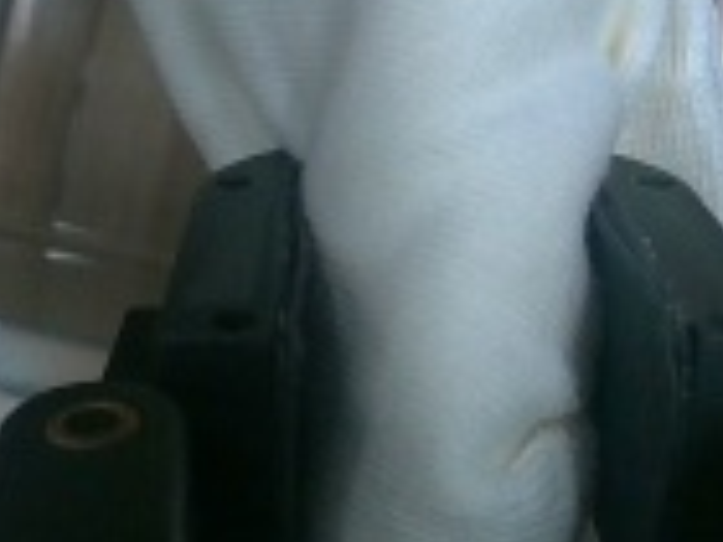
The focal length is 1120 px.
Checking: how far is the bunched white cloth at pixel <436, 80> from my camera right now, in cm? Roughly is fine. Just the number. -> 9
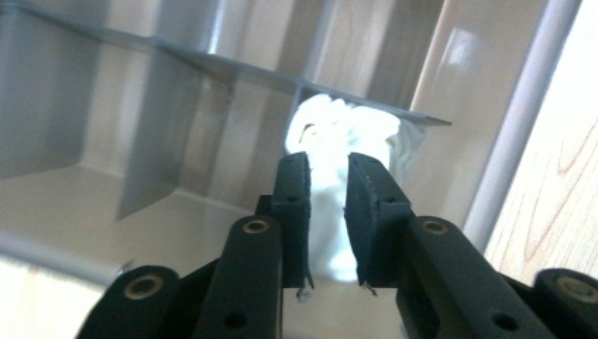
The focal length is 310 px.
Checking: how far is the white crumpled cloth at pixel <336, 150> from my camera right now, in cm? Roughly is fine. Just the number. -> 11
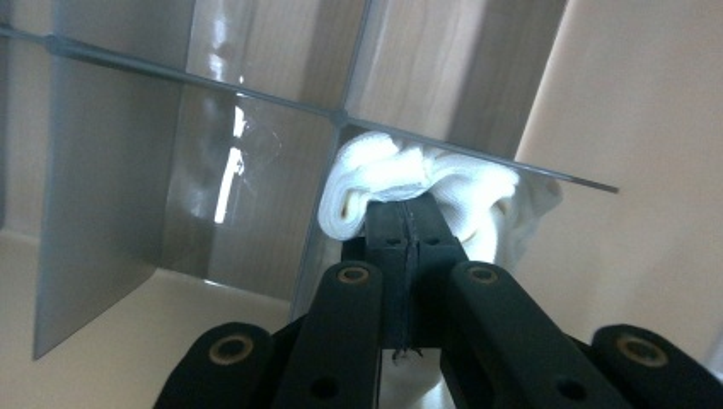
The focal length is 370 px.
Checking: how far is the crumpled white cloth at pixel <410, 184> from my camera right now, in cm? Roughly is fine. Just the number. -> 10
